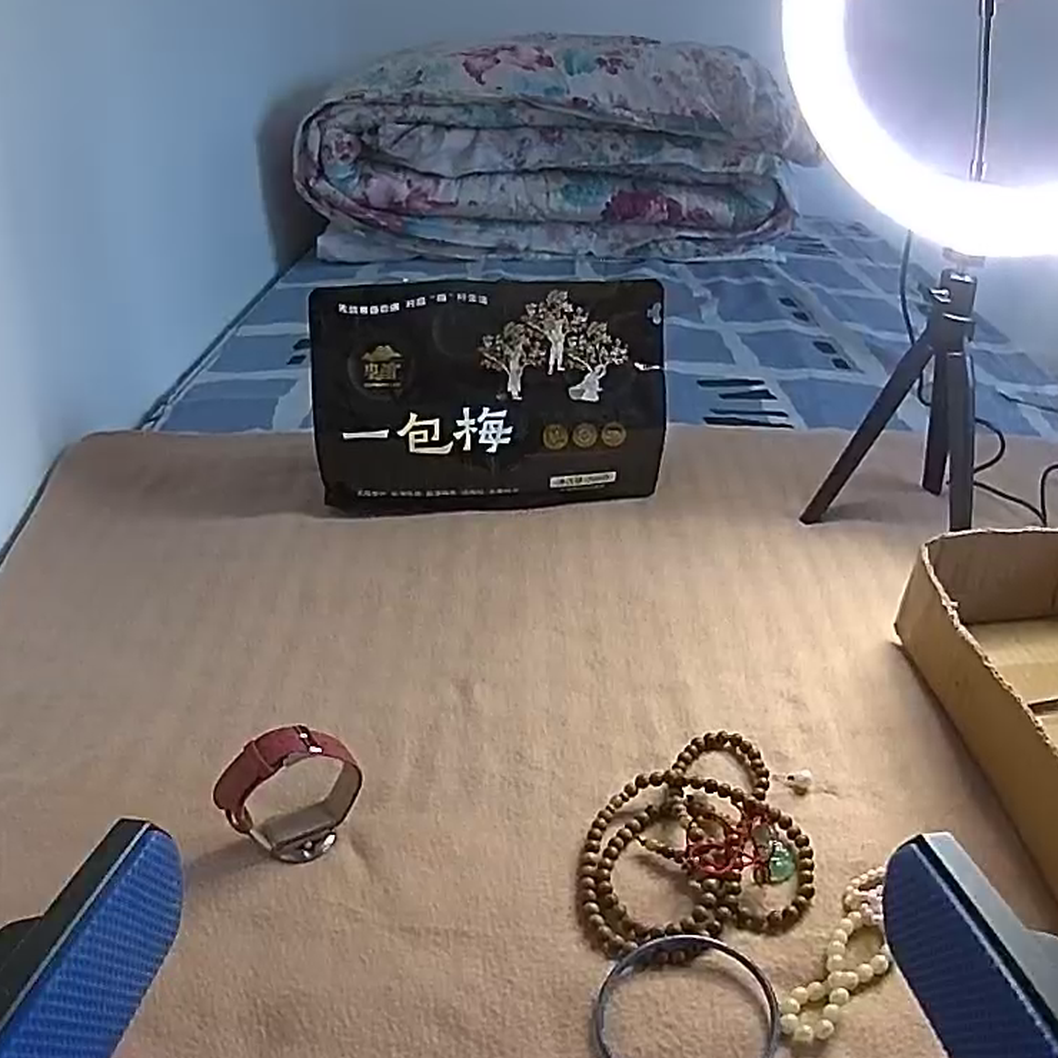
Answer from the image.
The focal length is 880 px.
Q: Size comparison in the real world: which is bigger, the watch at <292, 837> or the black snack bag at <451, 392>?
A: The black snack bag.
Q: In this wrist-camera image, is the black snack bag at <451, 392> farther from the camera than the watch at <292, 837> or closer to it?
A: Farther.
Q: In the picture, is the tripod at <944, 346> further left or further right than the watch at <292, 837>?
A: Right.
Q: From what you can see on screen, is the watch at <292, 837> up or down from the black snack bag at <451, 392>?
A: Down.
